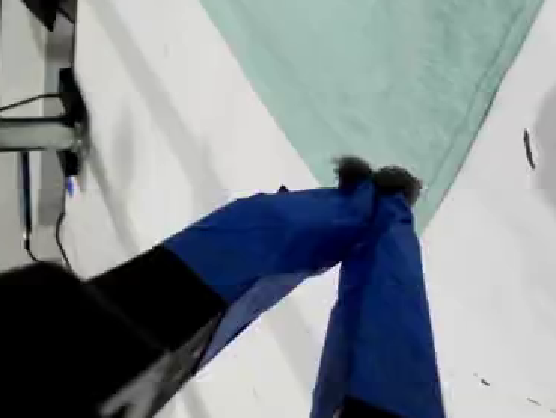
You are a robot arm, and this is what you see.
Prompt: depth from camera for the spot at 95,163
I need it in inches. A rough figure will do.
Response: about 25 in

Prompt: depth from camera for the shirt at pixel 389,12
I need it in inches. A rough figure will do.
Response: about 10 in

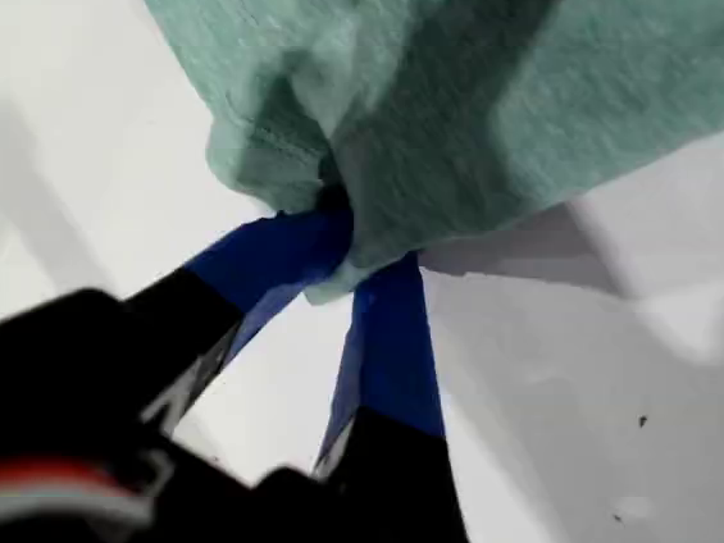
Prompt: depth from camera for the spot at 303,392
I need it in inches. A rough figure will do.
Response: about 8 in

Prompt: depth from camera for the spot at 299,415
I need it in inches. A rough figure will do.
Response: about 8 in

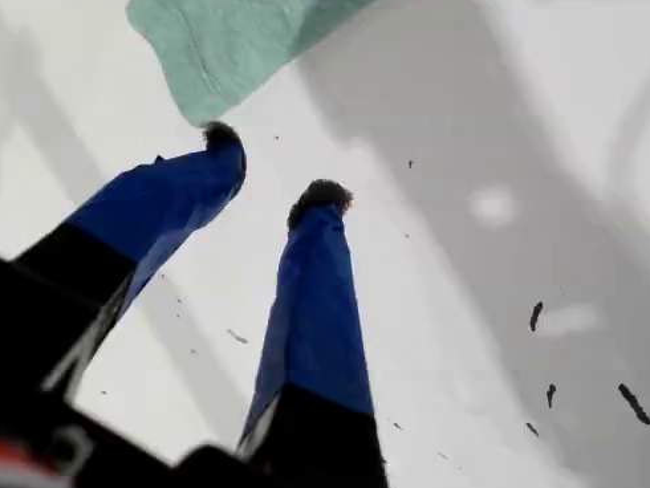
Prompt: depth from camera for the t-shirt at pixel 256,4
I need it in inches. A rough figure will do.
Response: about 9 in

Prompt: depth from camera for the table at pixel 507,123
I need it in inches. A rough figure will do.
Response: about 8 in

